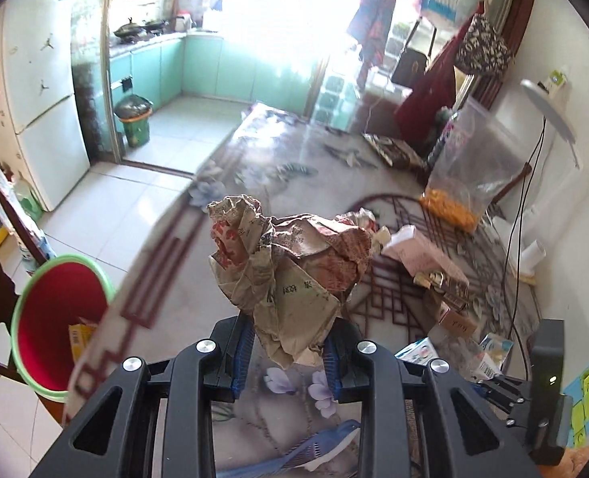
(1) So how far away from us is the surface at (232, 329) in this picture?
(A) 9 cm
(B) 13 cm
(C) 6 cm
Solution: A
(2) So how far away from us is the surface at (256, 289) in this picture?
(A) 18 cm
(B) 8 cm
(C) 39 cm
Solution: B
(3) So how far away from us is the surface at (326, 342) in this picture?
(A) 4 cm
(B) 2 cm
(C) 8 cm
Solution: C
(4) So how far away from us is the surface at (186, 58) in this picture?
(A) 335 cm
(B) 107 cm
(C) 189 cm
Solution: C
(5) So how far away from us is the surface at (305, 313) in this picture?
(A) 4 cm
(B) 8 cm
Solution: B
